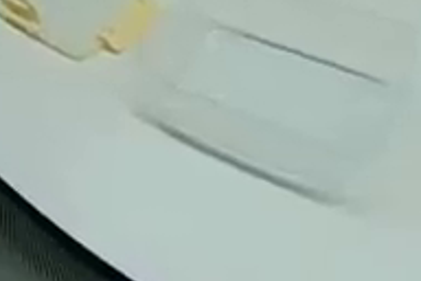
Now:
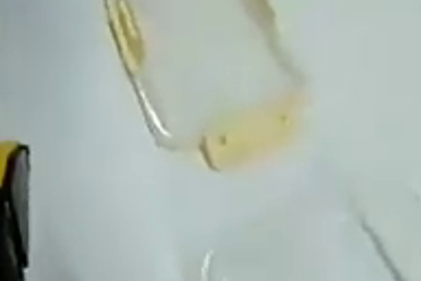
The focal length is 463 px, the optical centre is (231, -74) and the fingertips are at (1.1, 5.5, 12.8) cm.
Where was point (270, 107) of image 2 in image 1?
[130, 0]
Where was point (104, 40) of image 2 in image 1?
[5, 31]
